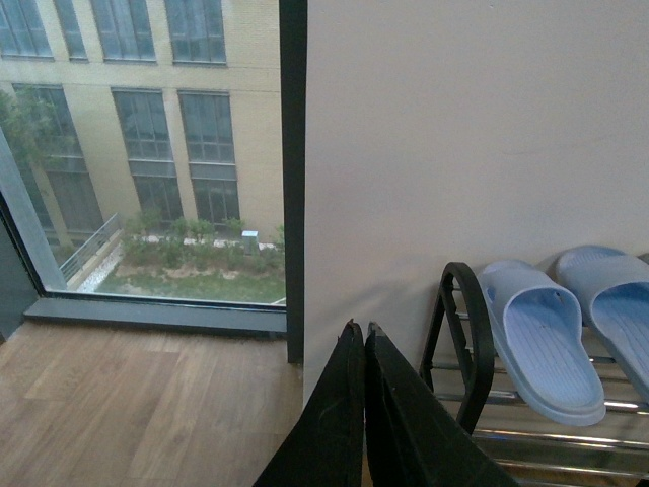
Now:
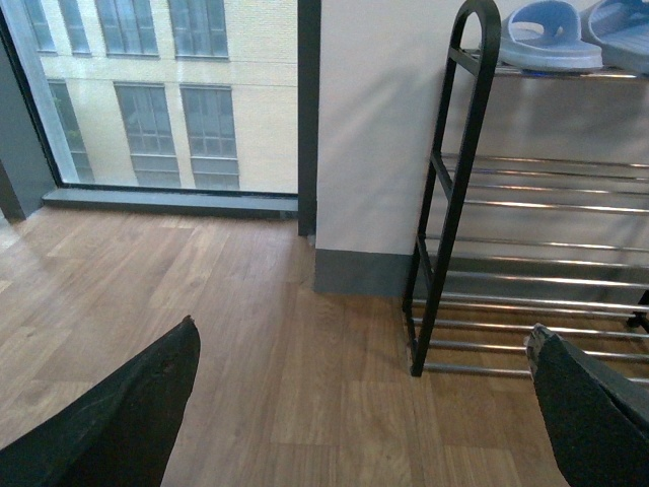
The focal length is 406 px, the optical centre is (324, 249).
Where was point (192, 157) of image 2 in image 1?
[190, 163]
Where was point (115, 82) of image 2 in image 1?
[112, 88]
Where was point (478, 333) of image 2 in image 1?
hidden
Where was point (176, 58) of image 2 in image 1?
[174, 64]
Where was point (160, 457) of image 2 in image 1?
on the gripper
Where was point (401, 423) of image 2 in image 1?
hidden
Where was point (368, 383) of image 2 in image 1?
hidden
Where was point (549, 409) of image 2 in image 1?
on the gripper
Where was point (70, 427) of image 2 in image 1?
on the gripper
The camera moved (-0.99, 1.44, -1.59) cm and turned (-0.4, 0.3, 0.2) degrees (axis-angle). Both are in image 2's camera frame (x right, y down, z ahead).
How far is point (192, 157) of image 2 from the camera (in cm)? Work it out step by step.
Same point in image 1: (190, 163)
Lens distortion: small
Without the rotation = (190, 163) rotated by (0.4, -0.3, -0.2) degrees = (187, 160)
Parallax in x = 187 - 192 = -5 px, too small to triangulate
Depth by eye ≈ 134.2 cm
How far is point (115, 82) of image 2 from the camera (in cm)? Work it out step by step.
Same point in image 1: (112, 88)
Lens distortion: small
Without the rotation = (112, 88) rotated by (0.4, -0.3, -0.2) degrees = (108, 85)
Parallax in x = 108 - 115 = -7 px, too small to triangulate
Depth by eye ≈ 124.2 cm
